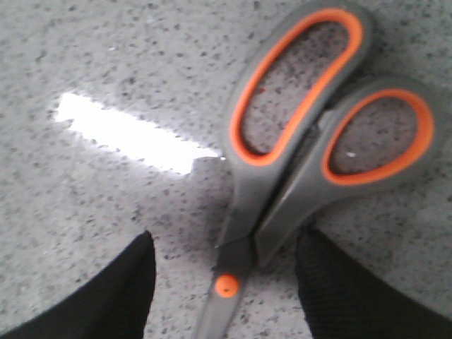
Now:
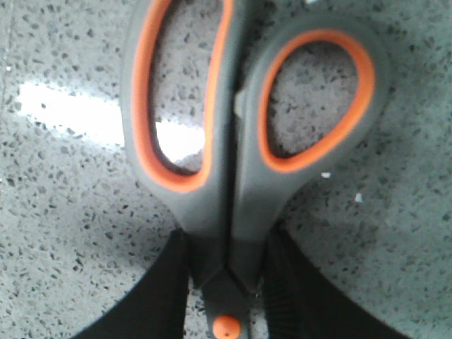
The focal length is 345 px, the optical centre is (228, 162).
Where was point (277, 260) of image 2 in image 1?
on the gripper
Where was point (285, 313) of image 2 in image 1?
on the gripper
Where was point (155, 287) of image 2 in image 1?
on the gripper
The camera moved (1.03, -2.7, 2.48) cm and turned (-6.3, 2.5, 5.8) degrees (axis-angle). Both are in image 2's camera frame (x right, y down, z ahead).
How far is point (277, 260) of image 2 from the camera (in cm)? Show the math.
In image 1: it moves with the camera, so can't triangulate
Depth: about 9.1 cm
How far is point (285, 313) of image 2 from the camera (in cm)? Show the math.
In image 1: it moves with the camera, so can't triangulate
Depth: about 8.0 cm
